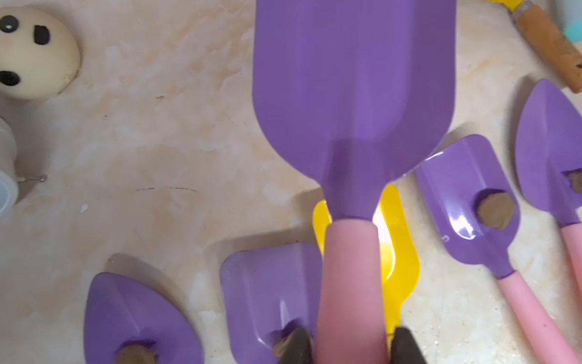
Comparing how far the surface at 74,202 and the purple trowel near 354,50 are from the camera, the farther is the surface at 74,202.
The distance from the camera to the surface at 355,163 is 10.8 cm.
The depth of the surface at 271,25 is 11.4 cm.
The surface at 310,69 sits 11.2 cm from the camera.
